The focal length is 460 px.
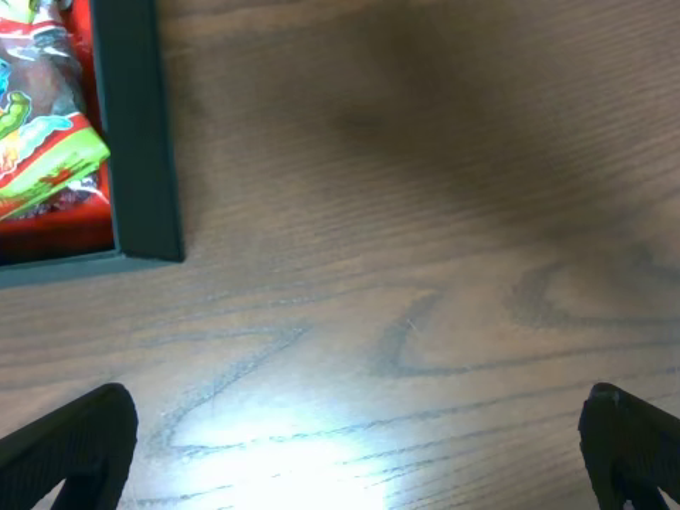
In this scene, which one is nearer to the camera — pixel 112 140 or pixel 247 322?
pixel 112 140

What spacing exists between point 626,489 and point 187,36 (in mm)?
308

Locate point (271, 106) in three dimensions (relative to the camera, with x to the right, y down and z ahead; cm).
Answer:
(-4.2, -9.1, 28.4)

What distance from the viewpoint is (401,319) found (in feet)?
0.907

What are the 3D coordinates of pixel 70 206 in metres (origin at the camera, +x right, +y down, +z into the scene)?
(-0.148, -0.027, 0.256)

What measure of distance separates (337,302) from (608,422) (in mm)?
198

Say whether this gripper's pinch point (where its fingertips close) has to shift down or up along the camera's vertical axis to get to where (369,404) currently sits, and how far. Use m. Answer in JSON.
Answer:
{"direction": "down", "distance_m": 0.054}

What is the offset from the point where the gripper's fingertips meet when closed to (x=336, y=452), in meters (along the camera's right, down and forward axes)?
(-0.005, 0.082, 0.176)

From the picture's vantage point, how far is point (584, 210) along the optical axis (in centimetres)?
28.1

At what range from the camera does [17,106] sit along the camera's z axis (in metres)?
0.193

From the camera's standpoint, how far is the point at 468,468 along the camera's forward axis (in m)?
0.272

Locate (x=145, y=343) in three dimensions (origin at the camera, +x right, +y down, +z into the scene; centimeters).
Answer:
(-11.4, 5.2, 27.4)

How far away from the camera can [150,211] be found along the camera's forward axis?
0.772ft

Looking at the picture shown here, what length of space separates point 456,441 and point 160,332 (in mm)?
187

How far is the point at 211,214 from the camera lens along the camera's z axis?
0.279m

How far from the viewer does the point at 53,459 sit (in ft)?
0.238

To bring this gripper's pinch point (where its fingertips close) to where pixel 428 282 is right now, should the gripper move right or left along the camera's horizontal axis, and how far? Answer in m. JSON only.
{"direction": "right", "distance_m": 0.051}

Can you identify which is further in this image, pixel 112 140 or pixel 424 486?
pixel 424 486

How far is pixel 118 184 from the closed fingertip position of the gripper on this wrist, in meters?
0.158

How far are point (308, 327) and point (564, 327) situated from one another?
0.514 feet

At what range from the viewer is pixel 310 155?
0.282 meters

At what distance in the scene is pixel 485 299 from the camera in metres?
0.278

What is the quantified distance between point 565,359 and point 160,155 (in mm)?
268

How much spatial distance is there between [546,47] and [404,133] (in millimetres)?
109
